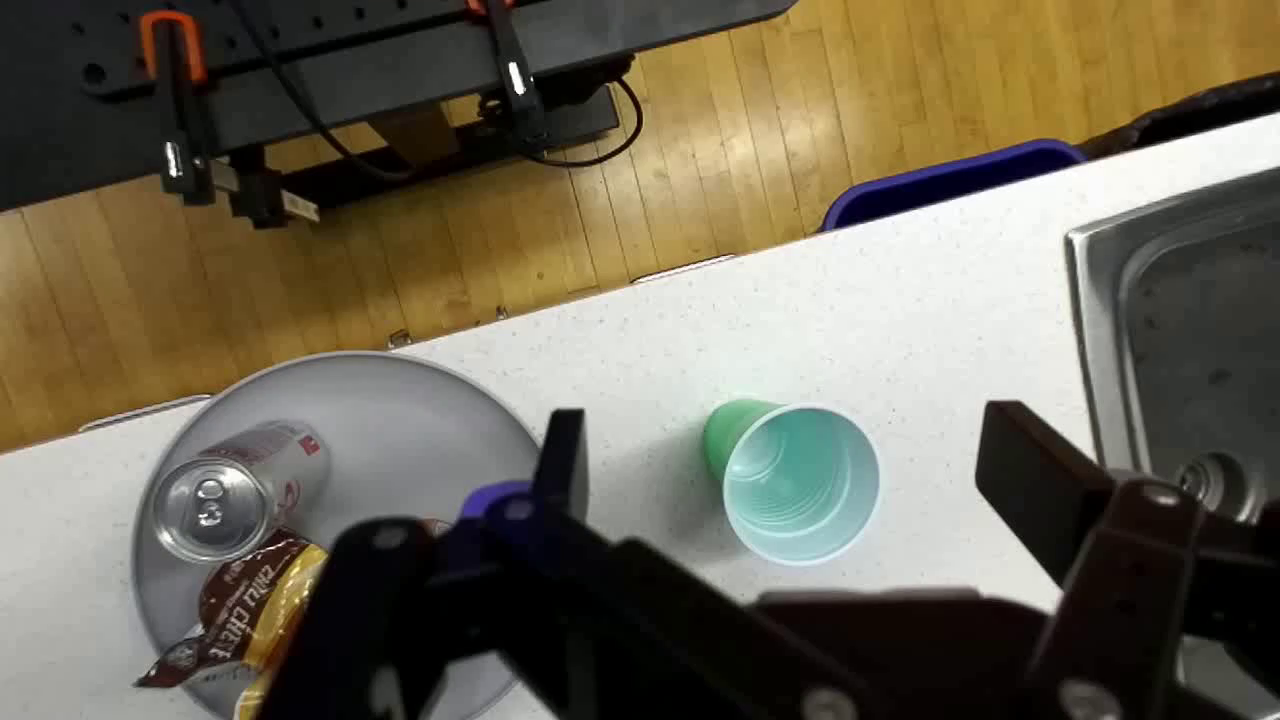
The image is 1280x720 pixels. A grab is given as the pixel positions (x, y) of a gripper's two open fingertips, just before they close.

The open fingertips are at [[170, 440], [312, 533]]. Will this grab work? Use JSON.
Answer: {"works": true}

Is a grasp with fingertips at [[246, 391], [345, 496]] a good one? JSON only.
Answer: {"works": false, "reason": "slips"}

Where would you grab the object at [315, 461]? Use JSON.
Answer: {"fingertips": [[190, 436], [286, 547]]}

